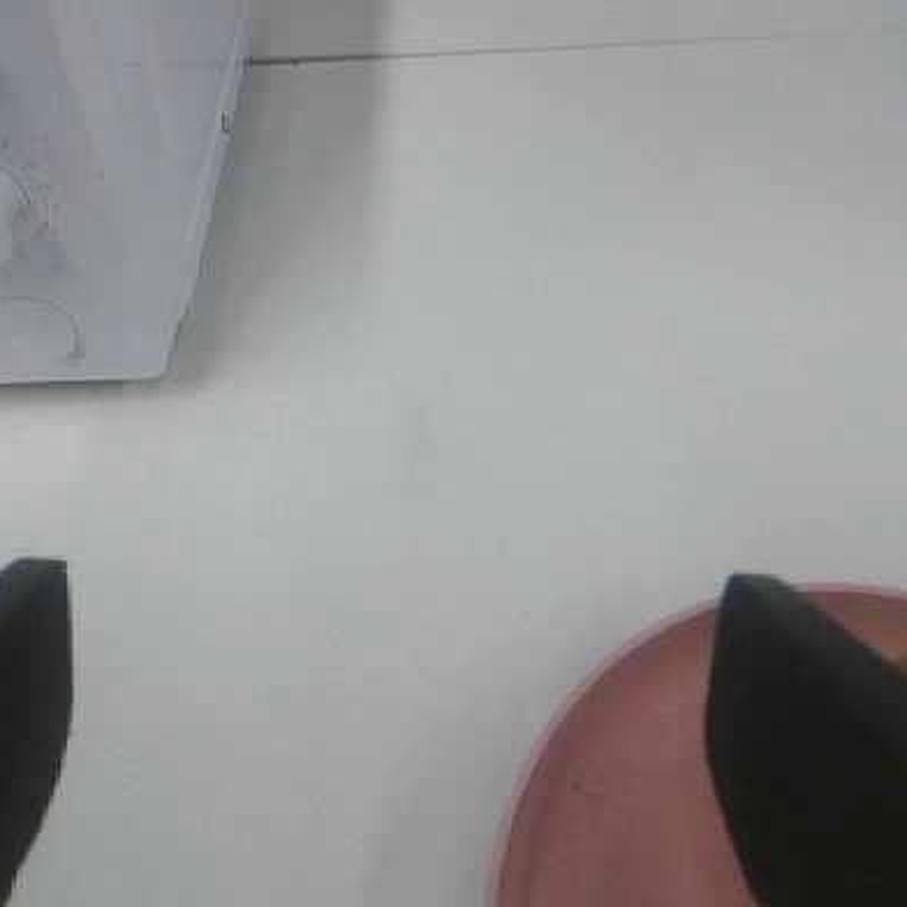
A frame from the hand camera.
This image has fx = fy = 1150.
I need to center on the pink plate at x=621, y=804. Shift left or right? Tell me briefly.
Looks like right.
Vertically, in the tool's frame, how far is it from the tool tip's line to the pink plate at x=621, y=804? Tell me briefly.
16.2 cm down in the wrist view.
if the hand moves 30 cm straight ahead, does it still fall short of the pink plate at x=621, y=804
Nope
